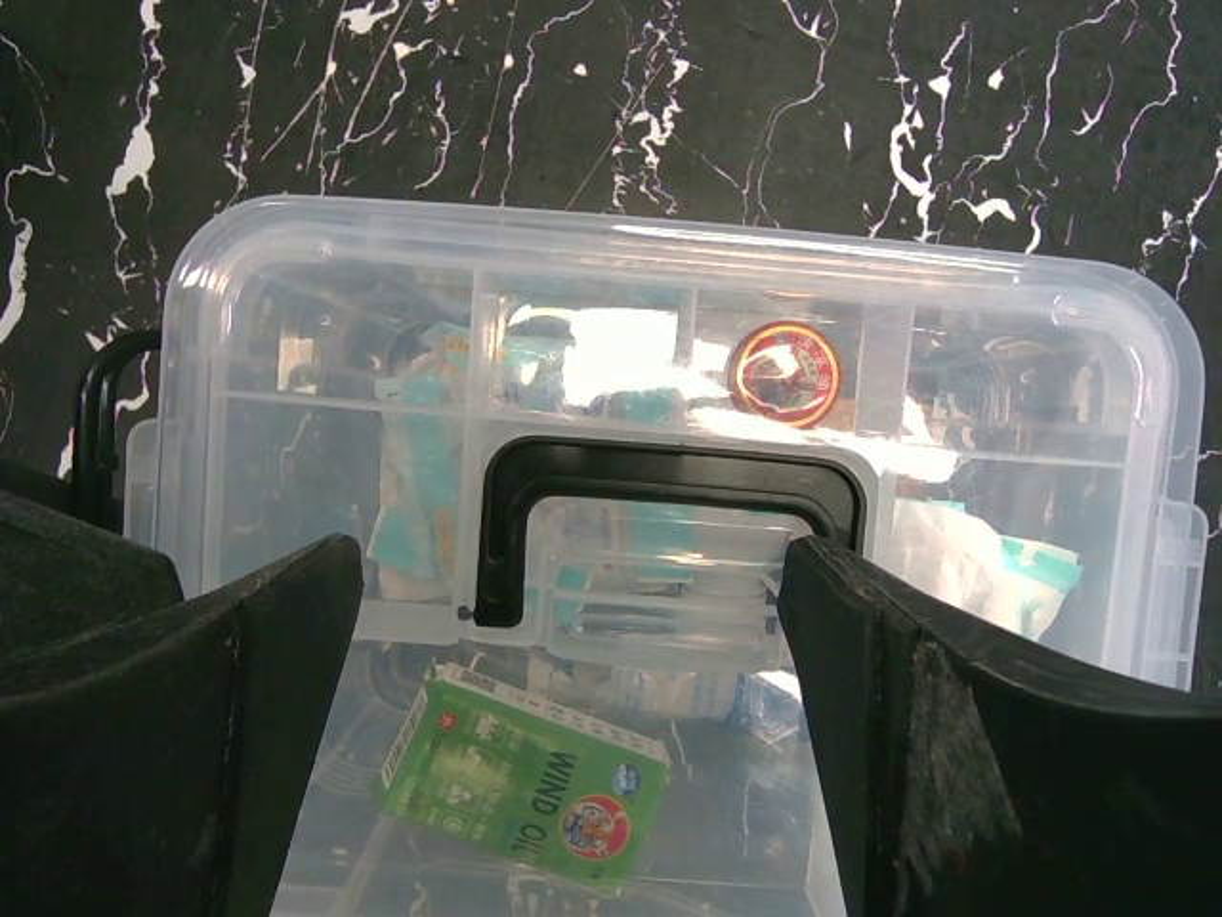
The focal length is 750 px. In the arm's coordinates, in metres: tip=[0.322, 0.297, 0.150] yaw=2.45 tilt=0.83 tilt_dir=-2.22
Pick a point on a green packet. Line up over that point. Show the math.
Green packet: pixel (493, 765)
Spot straight below the gripper: (573, 546)
Error right in the image ≈ -0.017 m
Error up in the image ≈ -0.048 m
Image right, in the arm's axes = (cos(yaw), sin(yaw)) = (cos(2.45), sin(2.45)) = (-0.770, 0.638)
Image up, in the arm's axes = (-sin(yaw), cos(yaw)) = (-0.638, -0.770)
Move = error right * image right + error up * image up = -0.017 * (-0.770, 0.638) + (-0.048) * (-0.638, -0.770) = (0.044, 0.026) m
Goal = tip + move = (0.322, 0.297) + (0.044, 0.026) = (0.366, 0.323) m
Distance to move = sqrt(0.044^2 + 0.026^2) = 0.051 m
Lined up before the move (within 0.02 m)? 0.051 >= 0.02, so no
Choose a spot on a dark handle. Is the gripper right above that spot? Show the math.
Dark handle: pixel (531, 469)
Spot straight below the gripper: (573, 546)
Error right in the image ≈ -0.008 m
Error up in the image ≈ 0.016 m
Image right, in the arm's axes = (cos(yaw), sin(yaw)) = (cos(2.45), sin(2.45)) = (-0.770, 0.638)
Image up, in the arm's axes = (-sin(yaw), cos(yaw)) = (-0.638, -0.770)
Move = error right * image right + error up * image up = -0.008 * (-0.770, 0.638) + 0.016 * (-0.638, -0.770) = (-0.004, -0.017) m
Goal = tip + move = (0.322, 0.297) + (-0.004, -0.017) = (0.318, 0.280) m
Distance to move = sqrt((-0.004)^2 + (-0.017)^2) = 0.017 m
Lined up (within 0.02 m)? 0.017 < 0.02, so yes
